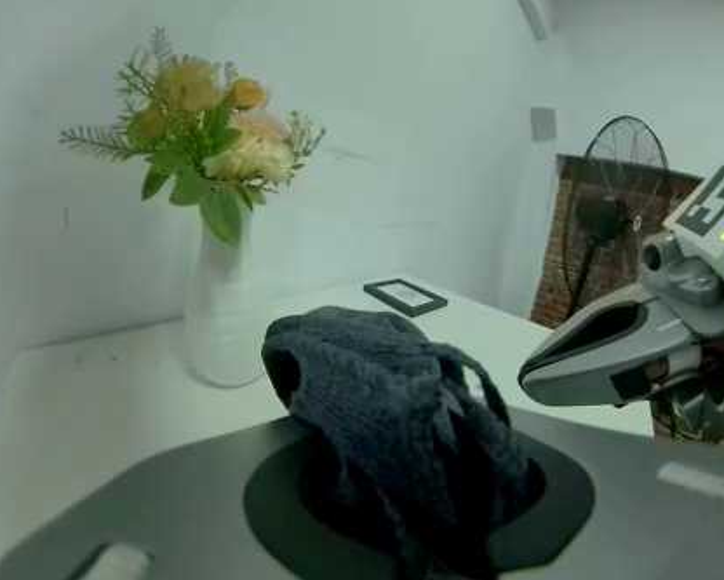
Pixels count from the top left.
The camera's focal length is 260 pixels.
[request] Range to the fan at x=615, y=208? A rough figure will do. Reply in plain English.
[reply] The z-distance from the camera to the fan at x=615, y=208 is 69 centimetres.
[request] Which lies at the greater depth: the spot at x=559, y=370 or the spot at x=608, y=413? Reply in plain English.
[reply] Comparing the spot at x=559, y=370 with the spot at x=608, y=413, the object at greater depth is the spot at x=608, y=413.
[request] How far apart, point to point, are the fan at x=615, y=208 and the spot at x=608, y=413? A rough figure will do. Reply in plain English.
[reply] The straight-line distance between the fan at x=615, y=208 and the spot at x=608, y=413 is 93 centimetres.
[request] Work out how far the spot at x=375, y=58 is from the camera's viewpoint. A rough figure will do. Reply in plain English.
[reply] The distance from the camera to the spot at x=375, y=58 is 45 centimetres.
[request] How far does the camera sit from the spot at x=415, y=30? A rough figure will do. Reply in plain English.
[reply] Measured from the camera, the spot at x=415, y=30 is 48 centimetres away.
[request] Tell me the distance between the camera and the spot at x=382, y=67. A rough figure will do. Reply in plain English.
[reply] The z-distance from the camera to the spot at x=382, y=67 is 47 centimetres.
